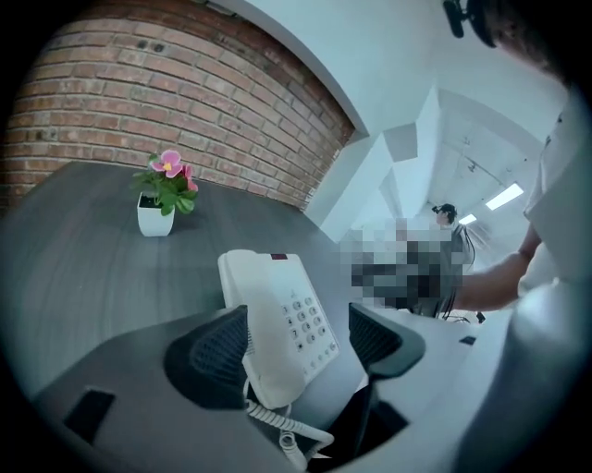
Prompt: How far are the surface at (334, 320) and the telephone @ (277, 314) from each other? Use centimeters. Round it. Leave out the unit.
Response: 19

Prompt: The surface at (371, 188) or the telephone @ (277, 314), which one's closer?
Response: telephone @ (277, 314)

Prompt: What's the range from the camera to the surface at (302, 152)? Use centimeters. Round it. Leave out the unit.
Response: 70

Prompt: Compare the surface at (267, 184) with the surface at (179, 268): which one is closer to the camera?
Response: surface at (179, 268)

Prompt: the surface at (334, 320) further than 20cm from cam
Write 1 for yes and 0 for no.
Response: 1

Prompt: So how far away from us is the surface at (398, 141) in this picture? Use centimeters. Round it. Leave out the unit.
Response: 70

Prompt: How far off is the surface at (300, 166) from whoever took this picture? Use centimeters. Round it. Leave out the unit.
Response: 76

